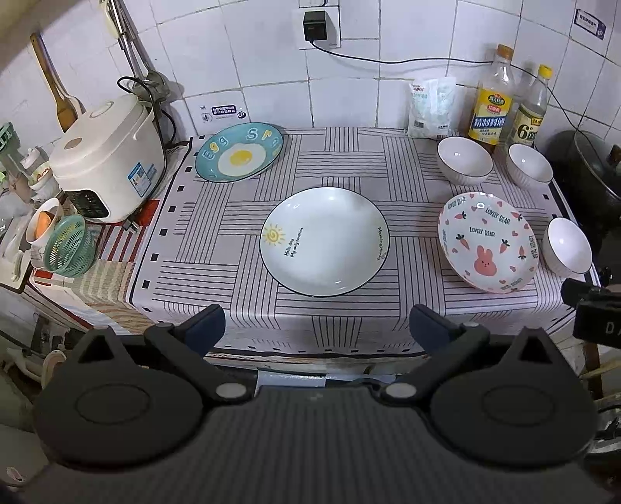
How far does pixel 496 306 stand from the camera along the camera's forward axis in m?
0.410

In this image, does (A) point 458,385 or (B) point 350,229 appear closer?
(A) point 458,385

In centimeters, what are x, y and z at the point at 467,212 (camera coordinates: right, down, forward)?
(29.3, -6.8, 48.9)

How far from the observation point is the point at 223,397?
59 millimetres

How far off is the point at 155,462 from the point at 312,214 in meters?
0.494

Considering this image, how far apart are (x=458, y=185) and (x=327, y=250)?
312mm

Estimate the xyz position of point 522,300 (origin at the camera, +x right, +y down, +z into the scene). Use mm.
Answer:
(372, 92, 408)

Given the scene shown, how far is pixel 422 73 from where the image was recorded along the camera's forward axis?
47.4 centimetres

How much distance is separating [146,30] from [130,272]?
0.495 metres

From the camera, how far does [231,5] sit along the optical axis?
14.49 inches

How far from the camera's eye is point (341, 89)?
0.531m

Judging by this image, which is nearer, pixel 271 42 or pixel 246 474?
pixel 246 474

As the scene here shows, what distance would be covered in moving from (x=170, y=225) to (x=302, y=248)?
28.2 centimetres

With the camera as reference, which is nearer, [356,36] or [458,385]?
[458,385]

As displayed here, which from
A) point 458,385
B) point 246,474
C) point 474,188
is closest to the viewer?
point 246,474

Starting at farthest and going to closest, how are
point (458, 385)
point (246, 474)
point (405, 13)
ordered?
point (405, 13)
point (458, 385)
point (246, 474)

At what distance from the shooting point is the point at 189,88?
0.521 metres

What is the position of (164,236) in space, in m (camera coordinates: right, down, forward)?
(-0.294, -0.025, 0.532)

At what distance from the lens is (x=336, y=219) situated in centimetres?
51.4

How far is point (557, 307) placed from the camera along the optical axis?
39.6 cm

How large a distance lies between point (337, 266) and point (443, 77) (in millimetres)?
437

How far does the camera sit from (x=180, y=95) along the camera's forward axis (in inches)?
21.00

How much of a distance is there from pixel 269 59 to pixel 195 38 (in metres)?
0.158
